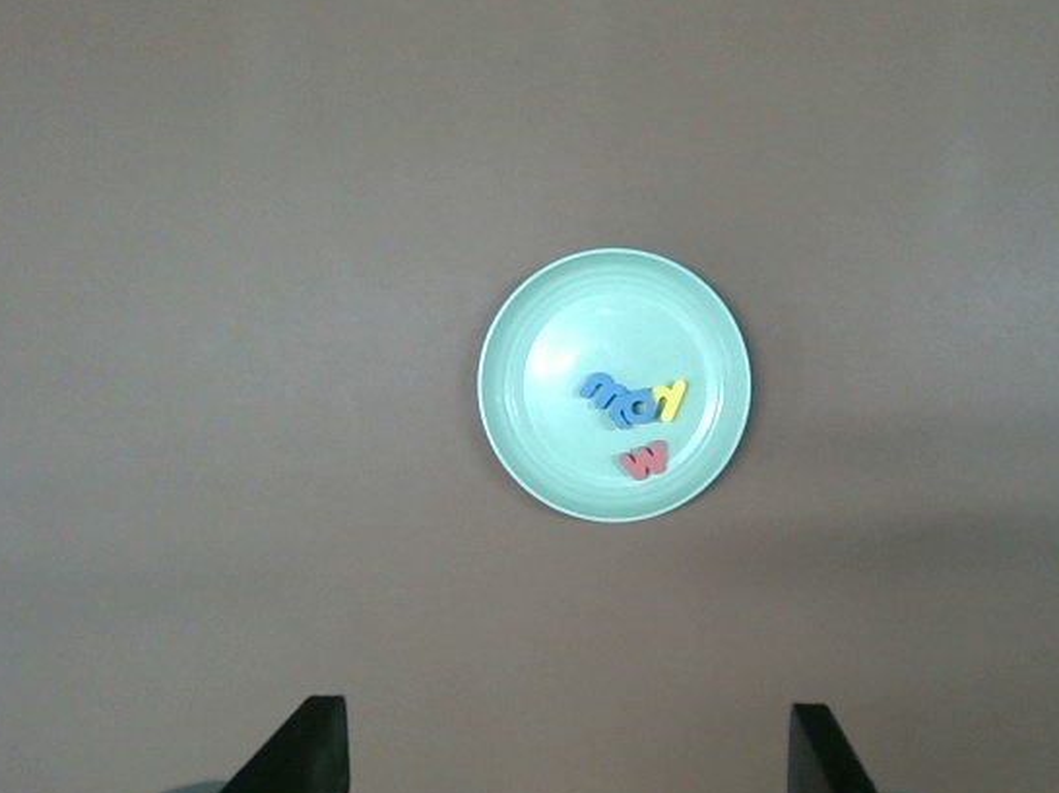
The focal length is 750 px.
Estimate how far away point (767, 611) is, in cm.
59.1
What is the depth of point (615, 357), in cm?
56.9
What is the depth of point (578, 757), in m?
0.606
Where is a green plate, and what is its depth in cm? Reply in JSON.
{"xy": [555, 313], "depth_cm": 56.5}
